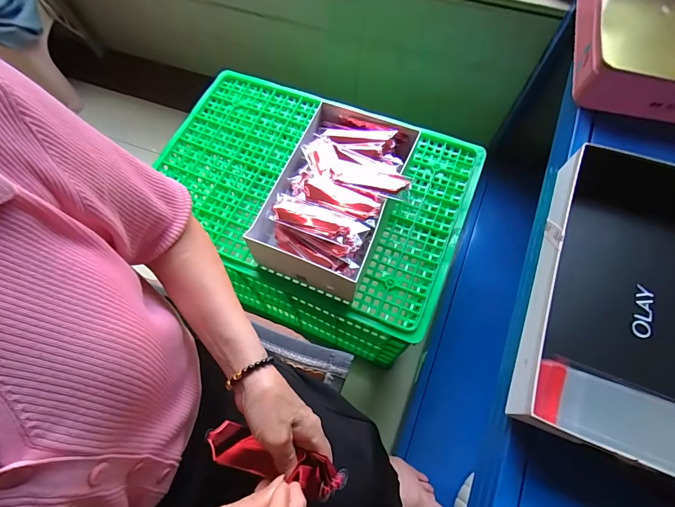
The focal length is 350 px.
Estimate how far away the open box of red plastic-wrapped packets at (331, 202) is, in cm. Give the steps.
Opposite edges: (376, 117), (292, 278)
Physical size ≈ 33.8 cm
Size in pixels = √((376 - 292)² + (278 - 117)²) = 182 px
Distance from the camera = focal length × physical size / size in pixels = 350 × 33.8 / 182 = 65.0 cm
